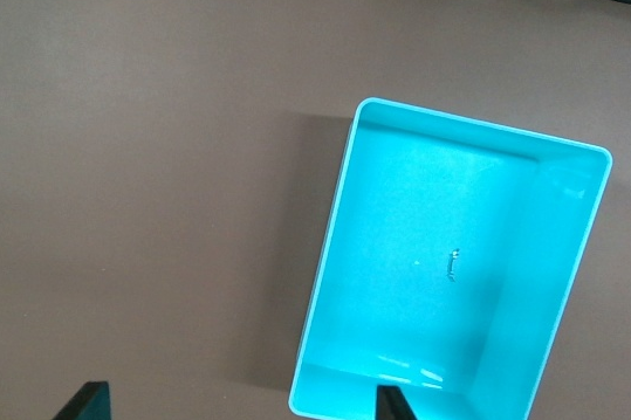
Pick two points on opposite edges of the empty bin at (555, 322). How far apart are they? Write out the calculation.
Actual size ≈ 25.4 cm
Edge pixels: (322, 251), (564, 308)
Apparent size = √((564 − 322)² + (308 − 251)²) = 249 px
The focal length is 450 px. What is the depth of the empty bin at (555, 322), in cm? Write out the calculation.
Depth = focal length × actual size ÷ apparent size = 450 × 25.4 ÷ 249 = 45.9 cm
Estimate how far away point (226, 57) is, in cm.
50.5
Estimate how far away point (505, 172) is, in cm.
51.9
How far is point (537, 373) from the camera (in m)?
0.455
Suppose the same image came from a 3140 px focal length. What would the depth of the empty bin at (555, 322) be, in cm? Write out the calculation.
Depth = focal length × actual size ÷ apparent size = 3140 × 25.4 ÷ 249 = 320.3 cm
